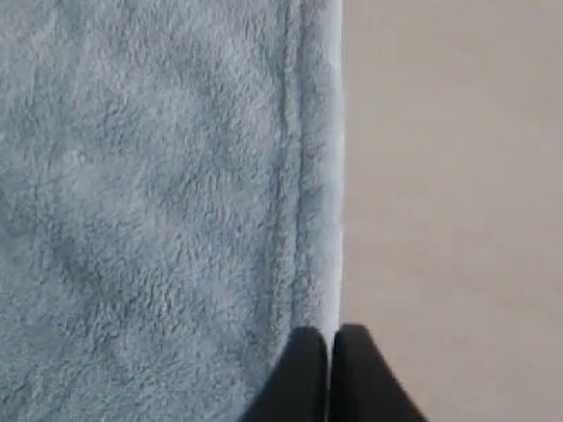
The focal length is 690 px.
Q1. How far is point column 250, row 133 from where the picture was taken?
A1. around 250 millimetres

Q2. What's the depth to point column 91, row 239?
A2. around 234 millimetres

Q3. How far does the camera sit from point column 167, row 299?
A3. around 228 millimetres

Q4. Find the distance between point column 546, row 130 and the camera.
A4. around 257 millimetres

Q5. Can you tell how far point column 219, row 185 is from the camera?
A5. around 243 millimetres

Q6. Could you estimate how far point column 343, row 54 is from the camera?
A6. around 264 millimetres

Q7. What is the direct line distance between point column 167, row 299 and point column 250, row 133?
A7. around 66 millimetres

